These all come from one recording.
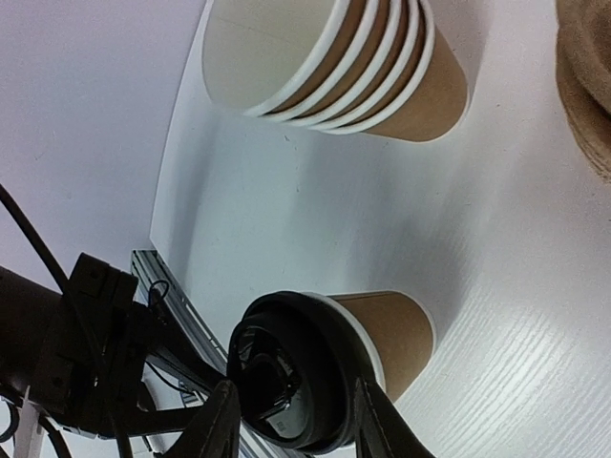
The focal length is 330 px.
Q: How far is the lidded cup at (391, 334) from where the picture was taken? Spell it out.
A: fifteen centimetres
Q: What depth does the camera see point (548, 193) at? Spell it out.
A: fifteen centimetres
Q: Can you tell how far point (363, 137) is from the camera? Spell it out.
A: twenty-four centimetres
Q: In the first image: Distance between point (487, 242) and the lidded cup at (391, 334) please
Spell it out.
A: eight centimetres
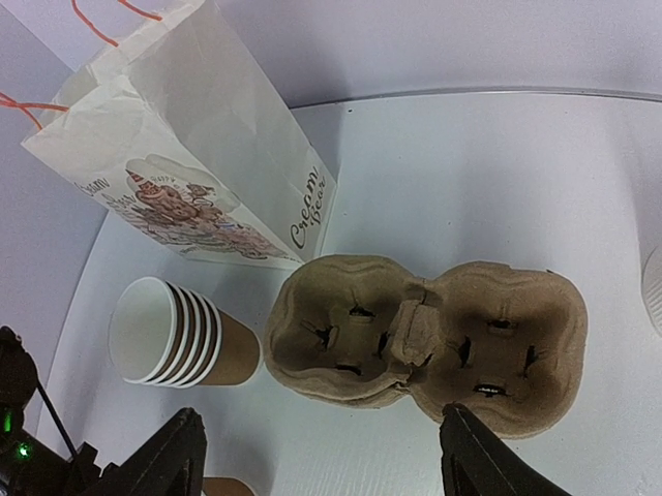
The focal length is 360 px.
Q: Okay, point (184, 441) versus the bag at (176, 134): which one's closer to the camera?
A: point (184, 441)
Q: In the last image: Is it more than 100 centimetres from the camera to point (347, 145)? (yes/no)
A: no
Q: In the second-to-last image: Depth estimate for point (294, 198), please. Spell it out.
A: thirty centimetres
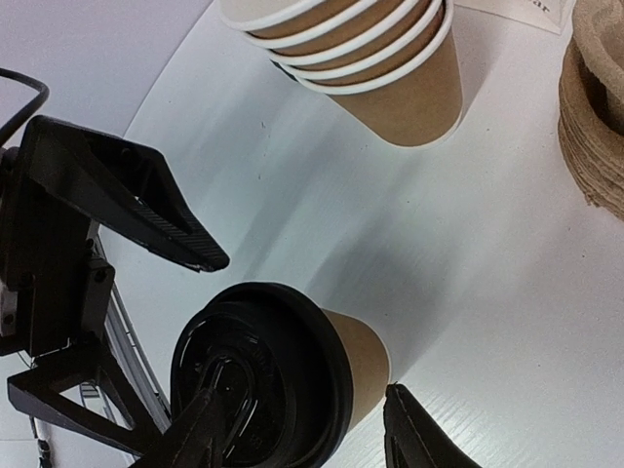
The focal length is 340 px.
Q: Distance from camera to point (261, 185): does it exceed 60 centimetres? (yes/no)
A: no
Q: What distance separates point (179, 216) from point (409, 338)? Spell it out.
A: fourteen centimetres
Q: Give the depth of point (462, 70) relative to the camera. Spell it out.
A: twenty centimetres
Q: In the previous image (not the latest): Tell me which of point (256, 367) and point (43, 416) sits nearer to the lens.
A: point (256, 367)
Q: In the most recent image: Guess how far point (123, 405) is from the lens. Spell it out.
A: thirteen centimetres
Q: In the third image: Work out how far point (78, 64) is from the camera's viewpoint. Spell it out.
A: thirty-eight centimetres
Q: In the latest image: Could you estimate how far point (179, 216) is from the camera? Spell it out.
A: twelve centimetres
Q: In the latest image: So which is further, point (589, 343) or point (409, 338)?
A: point (409, 338)
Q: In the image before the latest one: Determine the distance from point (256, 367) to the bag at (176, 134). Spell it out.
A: twenty-four centimetres
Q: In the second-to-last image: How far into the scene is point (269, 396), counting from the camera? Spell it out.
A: thirty-four centimetres
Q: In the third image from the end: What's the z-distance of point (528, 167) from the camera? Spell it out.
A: sixteen centimetres
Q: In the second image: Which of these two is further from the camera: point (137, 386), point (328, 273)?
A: point (137, 386)
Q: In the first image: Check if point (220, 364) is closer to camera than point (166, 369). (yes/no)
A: no
